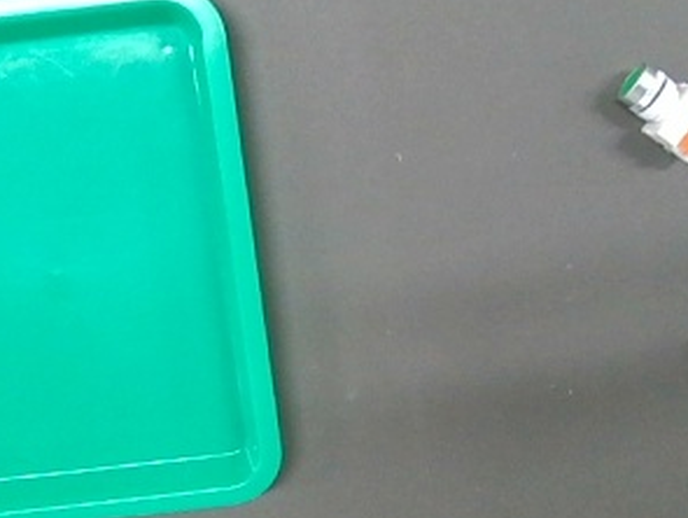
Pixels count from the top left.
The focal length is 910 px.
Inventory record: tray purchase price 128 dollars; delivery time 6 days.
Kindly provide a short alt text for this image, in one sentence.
An empty green tray on a grey surface, with a small white object partly visible at the right.
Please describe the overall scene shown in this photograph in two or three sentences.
A green tray with rounded corners and a raised rim lies on a plain dark grey surface, extending beyond the left edge of the view. Near the upper right, a small, mostly white object with a green end and an orange patch is partly cut off by the edge of the frame.
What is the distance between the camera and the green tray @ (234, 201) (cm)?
Approximately 54.8 cm.
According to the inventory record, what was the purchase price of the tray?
The purchase price of the tray was 128 dollars.
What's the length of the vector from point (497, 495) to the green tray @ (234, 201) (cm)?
Roughly 27.6 cm in a straight line.
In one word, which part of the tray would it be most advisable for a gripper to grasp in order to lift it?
Rim
